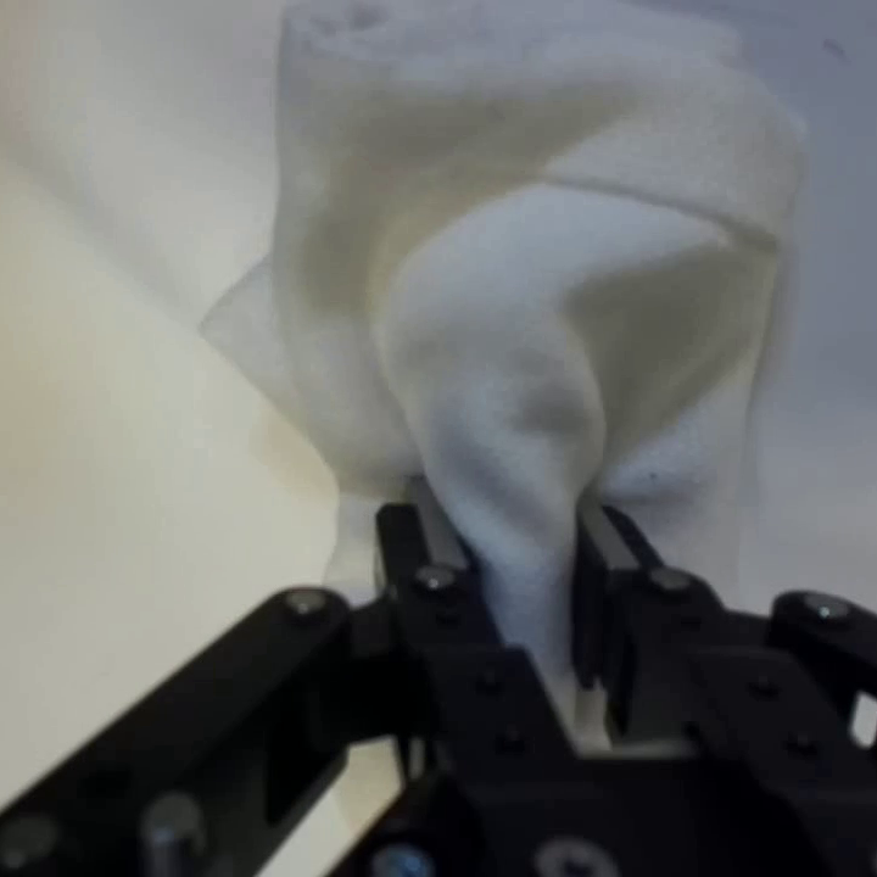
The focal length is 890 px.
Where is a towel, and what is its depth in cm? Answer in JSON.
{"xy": [495, 318], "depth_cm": 14.1}
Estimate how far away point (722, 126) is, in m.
0.14
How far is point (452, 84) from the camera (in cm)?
14.4
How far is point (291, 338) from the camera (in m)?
0.18
